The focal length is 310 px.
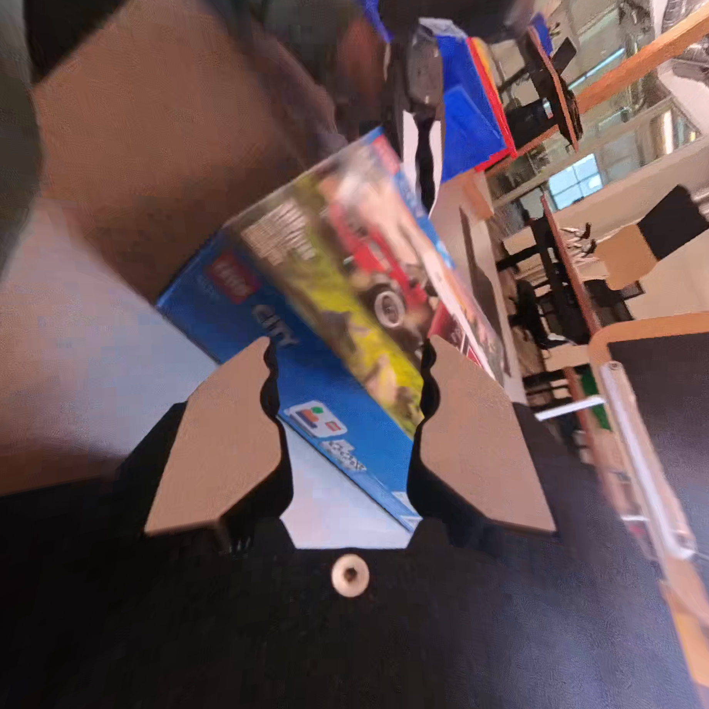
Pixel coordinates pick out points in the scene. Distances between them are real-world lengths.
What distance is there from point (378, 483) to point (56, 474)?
17.0 cm

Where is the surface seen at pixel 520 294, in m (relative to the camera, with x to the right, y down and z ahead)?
(1.322, -0.471, 2.498)

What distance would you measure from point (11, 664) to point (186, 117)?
28.9cm

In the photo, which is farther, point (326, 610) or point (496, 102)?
point (496, 102)

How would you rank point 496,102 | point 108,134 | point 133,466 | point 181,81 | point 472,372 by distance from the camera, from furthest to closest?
point 496,102 → point 181,81 → point 108,134 → point 472,372 → point 133,466

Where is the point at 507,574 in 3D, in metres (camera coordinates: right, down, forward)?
(0.024, 0.035, 0.050)

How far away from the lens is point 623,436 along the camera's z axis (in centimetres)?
36.5

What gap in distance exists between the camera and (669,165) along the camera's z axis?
3887 millimetres

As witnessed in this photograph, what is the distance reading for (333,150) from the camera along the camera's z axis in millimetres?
363

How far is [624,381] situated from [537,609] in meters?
0.449

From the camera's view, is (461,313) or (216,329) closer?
(216,329)

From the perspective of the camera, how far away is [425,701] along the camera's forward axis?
38 mm

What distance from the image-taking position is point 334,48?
28.7 centimetres

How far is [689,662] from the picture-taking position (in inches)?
41.67

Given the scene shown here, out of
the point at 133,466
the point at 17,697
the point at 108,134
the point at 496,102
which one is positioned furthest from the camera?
the point at 496,102

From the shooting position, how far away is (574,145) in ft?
9.173

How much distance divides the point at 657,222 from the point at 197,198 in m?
2.348

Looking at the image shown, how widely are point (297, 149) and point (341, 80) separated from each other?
7.3cm

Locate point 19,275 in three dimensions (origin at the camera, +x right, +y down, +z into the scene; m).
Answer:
(-0.142, -0.033, 0.130)

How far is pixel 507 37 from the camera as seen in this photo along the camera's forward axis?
243mm

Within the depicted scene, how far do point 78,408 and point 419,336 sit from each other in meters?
0.178

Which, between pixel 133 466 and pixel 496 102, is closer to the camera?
pixel 133 466

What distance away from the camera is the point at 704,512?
30.8 cm
